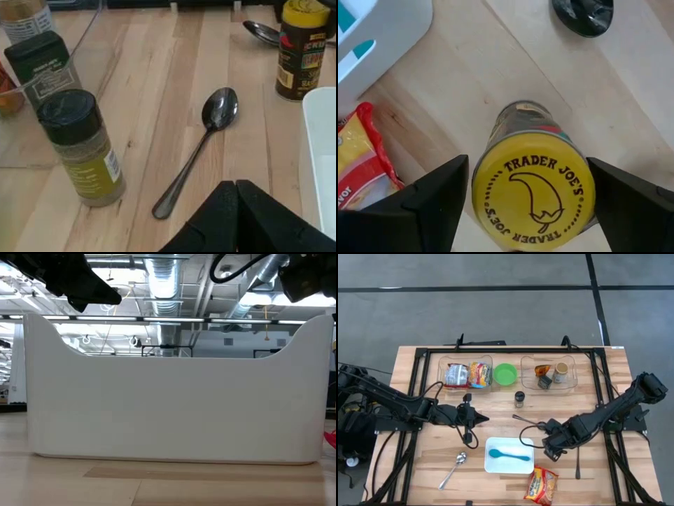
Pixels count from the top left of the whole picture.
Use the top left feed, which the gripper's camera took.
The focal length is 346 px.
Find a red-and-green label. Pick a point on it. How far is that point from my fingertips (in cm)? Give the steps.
Where the fingertips would meet: at (239, 193), depth ≈ 11.0 cm
Red-and-green label: at (303, 34), depth ≈ 35.0 cm
Forward = object depth - fingertip depth = 35.0 - 11.0 = 24.0 cm
Right of the fingertips ≈ 8.8 cm
Down from the fingertips ≈ -11.9 cm
Distance = sqrt(forward^2 + right^2 + down^2) = sqrt(24.0^2 + 8.8^2 + (-11.9)^2) = 28.2 cm
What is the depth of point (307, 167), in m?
0.279
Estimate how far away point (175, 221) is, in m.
0.304
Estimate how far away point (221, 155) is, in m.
0.355
